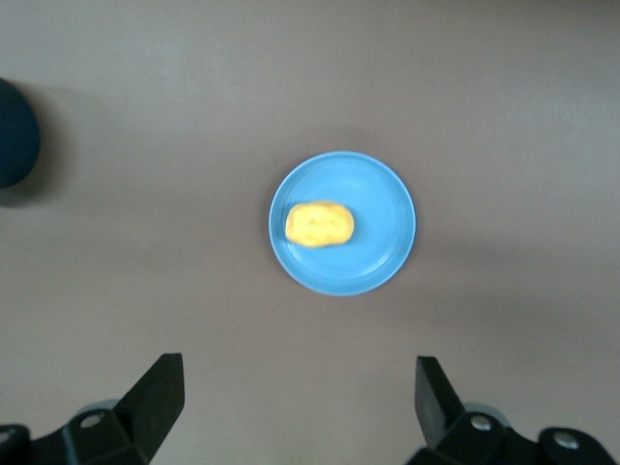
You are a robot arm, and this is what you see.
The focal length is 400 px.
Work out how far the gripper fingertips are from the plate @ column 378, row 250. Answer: about 40.7 centimetres
